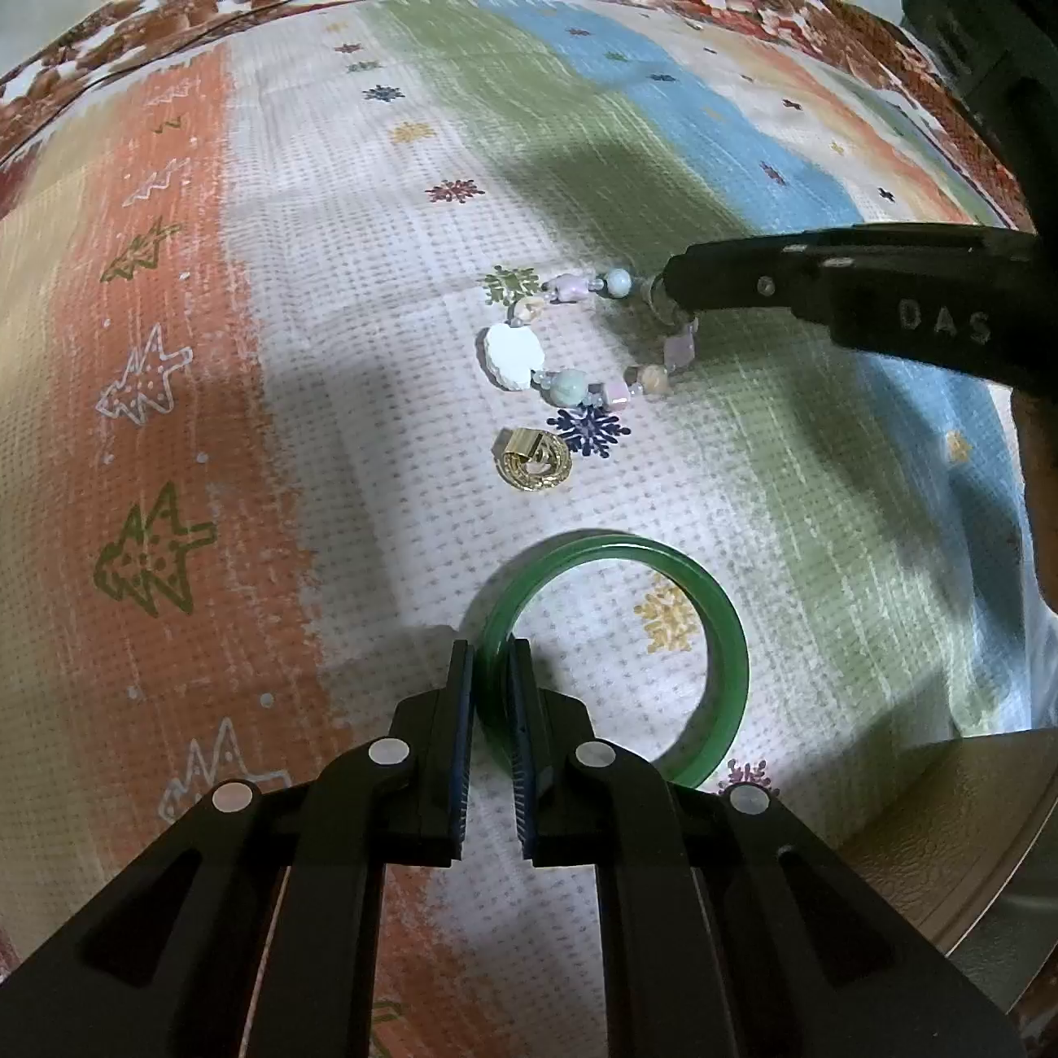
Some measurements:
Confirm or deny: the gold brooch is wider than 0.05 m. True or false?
false
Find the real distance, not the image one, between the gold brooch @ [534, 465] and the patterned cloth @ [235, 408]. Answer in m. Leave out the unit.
0.092
